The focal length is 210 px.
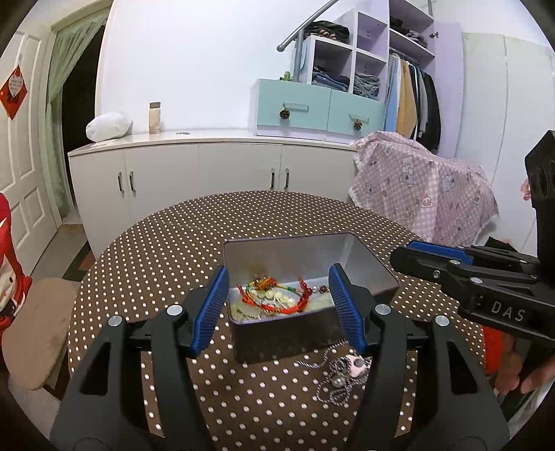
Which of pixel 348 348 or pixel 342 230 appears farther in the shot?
pixel 342 230

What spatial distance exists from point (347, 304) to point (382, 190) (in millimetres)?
1011

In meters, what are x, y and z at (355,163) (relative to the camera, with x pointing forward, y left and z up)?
(1.057, -0.402, 0.268)

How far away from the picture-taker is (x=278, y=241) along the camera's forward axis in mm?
209

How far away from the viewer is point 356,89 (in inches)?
39.66

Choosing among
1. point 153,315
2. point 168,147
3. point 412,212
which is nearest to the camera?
point 153,315

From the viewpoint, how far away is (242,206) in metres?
0.42

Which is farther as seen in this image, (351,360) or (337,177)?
(337,177)

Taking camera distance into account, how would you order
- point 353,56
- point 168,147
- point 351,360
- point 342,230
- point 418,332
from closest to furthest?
point 418,332, point 351,360, point 342,230, point 168,147, point 353,56

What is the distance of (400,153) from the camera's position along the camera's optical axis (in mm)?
822

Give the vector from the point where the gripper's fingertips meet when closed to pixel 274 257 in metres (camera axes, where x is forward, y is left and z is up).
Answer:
(0.088, 0.004, -0.009)

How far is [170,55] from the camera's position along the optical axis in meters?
0.95

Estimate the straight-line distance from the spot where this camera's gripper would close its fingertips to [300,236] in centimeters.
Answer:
8.9

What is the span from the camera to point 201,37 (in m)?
0.94

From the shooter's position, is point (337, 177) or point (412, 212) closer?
point (412, 212)

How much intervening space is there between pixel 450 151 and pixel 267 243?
1.51m

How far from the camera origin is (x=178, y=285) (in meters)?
0.22

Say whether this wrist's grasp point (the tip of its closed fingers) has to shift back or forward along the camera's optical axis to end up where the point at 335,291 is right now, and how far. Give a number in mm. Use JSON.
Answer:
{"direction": "back", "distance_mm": 27}

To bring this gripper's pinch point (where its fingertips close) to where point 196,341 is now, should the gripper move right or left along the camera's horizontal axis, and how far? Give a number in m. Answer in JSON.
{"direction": "left", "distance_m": 0.029}

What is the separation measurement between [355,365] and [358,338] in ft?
0.40

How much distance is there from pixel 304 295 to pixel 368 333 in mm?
155

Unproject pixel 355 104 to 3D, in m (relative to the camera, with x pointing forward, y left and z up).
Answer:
(1.003, -0.411, 0.595)

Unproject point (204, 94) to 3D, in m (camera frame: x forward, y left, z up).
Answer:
(1.134, 0.466, 0.747)

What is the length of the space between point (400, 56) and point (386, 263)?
5.217ft

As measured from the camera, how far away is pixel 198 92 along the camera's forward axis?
43.98 inches

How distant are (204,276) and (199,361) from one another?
0.365ft

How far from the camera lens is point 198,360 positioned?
0.464ft
